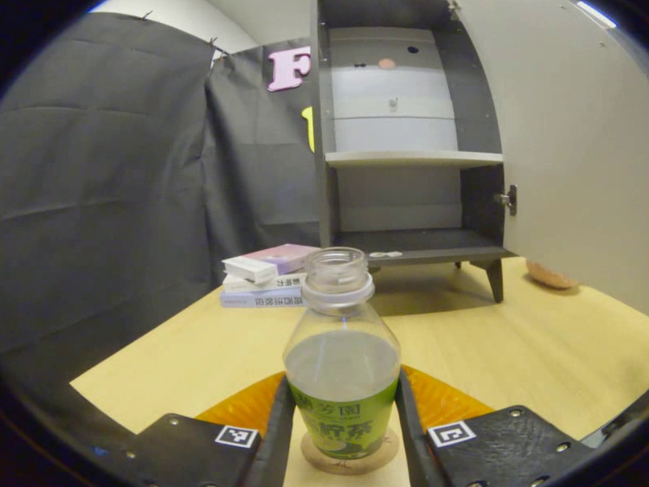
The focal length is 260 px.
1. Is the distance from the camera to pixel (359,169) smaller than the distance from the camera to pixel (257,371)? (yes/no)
no
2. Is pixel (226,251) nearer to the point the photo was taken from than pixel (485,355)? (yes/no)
no
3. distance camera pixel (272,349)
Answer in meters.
roughly 0.415 m
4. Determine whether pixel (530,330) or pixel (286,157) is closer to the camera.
pixel (530,330)
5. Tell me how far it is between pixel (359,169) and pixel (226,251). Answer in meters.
roughly 0.696 m
